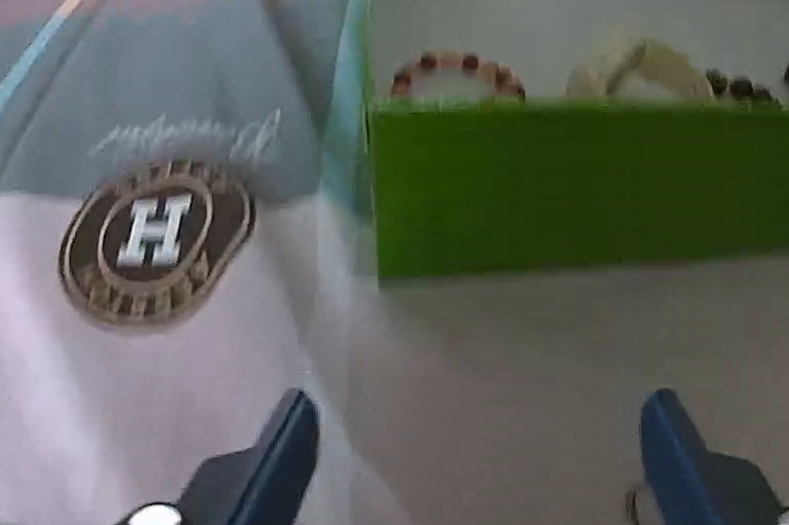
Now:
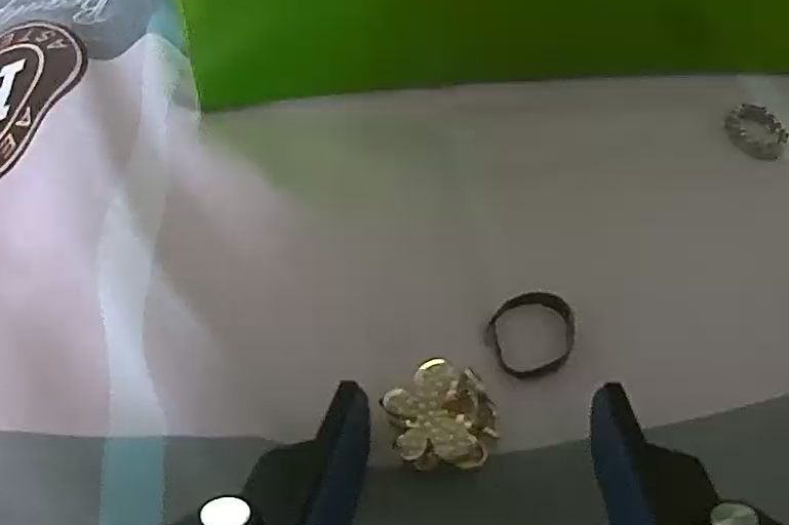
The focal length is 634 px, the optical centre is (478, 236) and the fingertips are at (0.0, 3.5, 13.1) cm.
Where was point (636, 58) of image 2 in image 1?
[755, 244]
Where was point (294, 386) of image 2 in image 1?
out of view
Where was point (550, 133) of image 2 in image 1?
[680, 318]
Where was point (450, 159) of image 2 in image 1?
[598, 341]
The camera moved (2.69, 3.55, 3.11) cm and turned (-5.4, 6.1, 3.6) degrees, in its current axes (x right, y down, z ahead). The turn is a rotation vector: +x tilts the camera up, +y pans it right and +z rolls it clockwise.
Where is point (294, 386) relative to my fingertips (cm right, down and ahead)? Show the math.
Match in image 1: out of view, so can't triangulate
Estimated depth ≈ 13.1 cm
Right of the camera ≈ -4.0 cm
Down from the camera ≈ 3.2 cm
From the fingertips = (right, down, depth) - fingertips = (-4.0, 3.2, 13.1) - (0.0, 3.5, 13.1) = (-4.0, -0.3, 0.0) cm
If I closed now, would that point be between the fingertips? maybe
